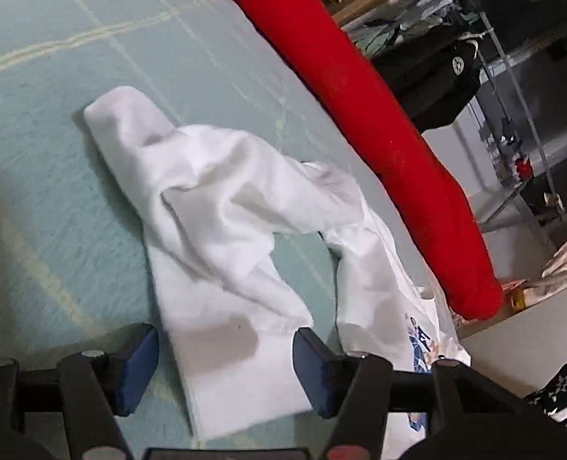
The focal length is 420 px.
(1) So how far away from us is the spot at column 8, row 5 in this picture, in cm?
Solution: 13
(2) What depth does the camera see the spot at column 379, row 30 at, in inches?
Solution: 70
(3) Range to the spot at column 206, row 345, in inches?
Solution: 6
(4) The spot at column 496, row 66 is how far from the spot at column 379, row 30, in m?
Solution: 1.00
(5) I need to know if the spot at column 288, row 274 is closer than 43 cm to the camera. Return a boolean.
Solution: True
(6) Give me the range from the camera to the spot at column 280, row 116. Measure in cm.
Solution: 41
